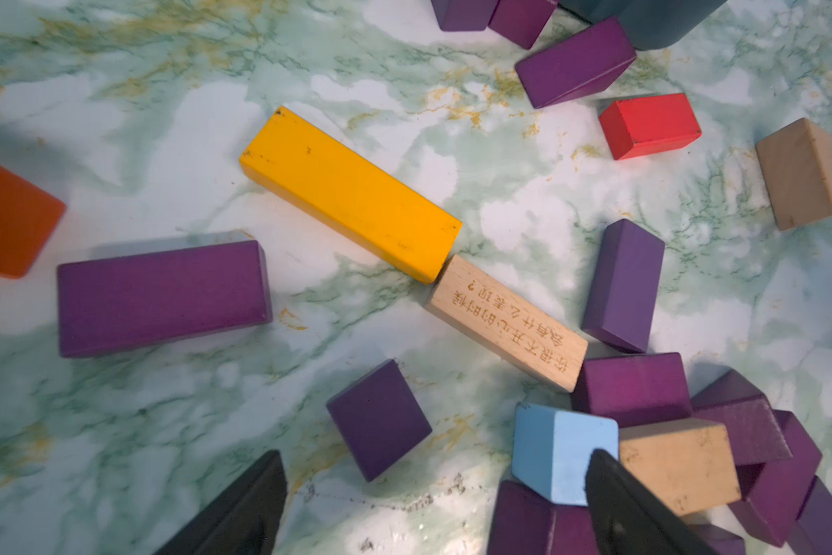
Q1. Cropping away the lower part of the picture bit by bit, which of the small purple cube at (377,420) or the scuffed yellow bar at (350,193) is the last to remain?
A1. the scuffed yellow bar

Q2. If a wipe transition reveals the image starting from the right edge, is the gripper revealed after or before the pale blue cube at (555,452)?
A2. after

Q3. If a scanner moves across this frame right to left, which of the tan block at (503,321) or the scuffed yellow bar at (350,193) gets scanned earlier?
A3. the tan block

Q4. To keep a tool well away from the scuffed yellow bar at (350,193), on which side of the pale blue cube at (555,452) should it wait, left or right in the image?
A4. right

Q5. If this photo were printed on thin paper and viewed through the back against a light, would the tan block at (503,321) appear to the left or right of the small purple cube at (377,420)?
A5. left

